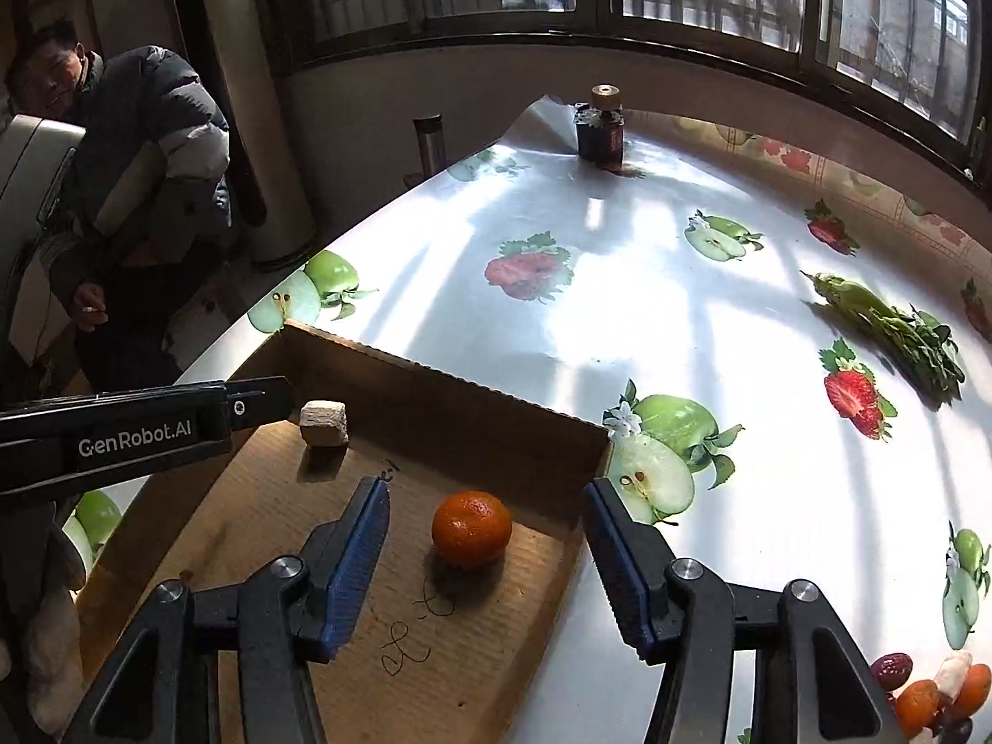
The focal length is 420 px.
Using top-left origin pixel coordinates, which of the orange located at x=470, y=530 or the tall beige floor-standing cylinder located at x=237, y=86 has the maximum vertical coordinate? The orange.
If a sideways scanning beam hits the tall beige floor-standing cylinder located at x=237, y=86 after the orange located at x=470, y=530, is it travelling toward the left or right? Left.
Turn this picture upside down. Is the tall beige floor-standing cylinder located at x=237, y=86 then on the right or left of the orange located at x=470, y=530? Right.
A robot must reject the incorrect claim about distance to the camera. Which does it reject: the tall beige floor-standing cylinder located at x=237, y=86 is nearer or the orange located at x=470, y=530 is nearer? The tall beige floor-standing cylinder is nearer.
